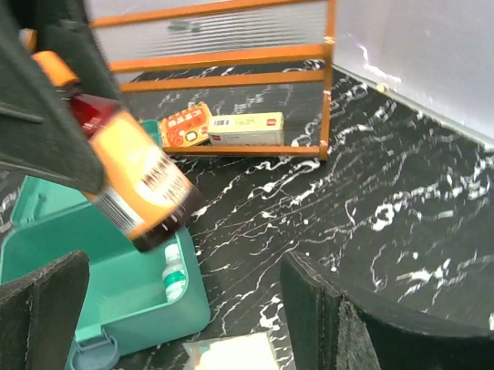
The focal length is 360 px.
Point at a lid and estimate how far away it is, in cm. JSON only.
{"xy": [51, 63], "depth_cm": 15.4}
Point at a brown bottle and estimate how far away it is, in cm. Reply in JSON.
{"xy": [149, 199], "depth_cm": 16.1}
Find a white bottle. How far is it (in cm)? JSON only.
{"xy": [172, 276], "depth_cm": 44.0}
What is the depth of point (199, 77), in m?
0.67
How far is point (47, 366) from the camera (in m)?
0.11
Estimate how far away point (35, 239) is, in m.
0.46
